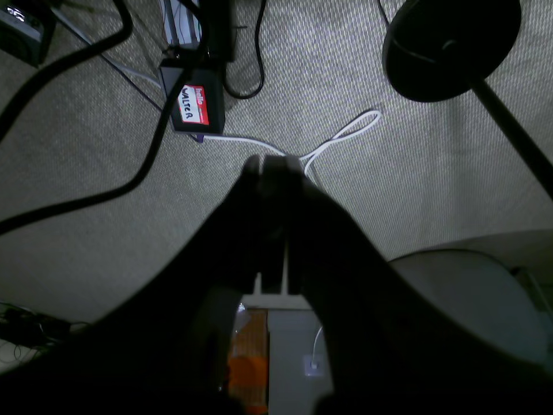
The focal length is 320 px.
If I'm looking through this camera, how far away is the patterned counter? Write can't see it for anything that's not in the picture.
can't see it
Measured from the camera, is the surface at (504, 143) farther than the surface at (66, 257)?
no
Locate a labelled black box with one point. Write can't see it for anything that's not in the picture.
(194, 106)
